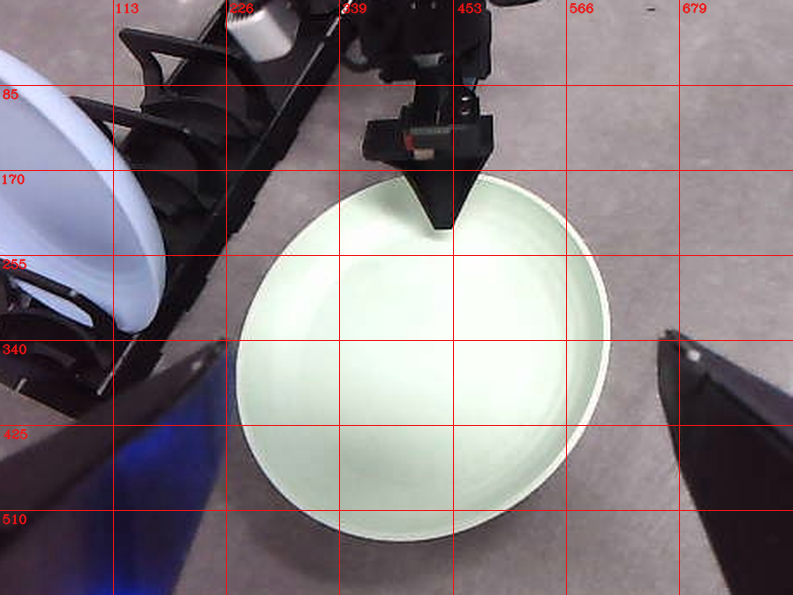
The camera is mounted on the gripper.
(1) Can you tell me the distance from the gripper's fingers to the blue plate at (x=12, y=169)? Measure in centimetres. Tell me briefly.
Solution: 41.4 centimeters from the fingertips.
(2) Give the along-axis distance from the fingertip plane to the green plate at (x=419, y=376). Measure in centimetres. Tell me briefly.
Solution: Roughly 24.5 centimeters.
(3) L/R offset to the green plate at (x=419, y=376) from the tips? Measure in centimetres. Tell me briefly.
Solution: About 1.5 centimeters to the left.
